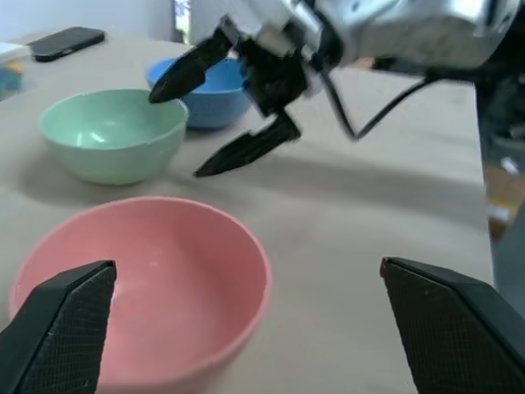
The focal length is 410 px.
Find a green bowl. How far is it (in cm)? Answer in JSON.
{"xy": [114, 138], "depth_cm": 43.2}
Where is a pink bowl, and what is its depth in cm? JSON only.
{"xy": [193, 286], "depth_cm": 27.0}
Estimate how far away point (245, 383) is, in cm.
22.1
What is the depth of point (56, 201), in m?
0.36
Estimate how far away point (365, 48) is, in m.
0.31
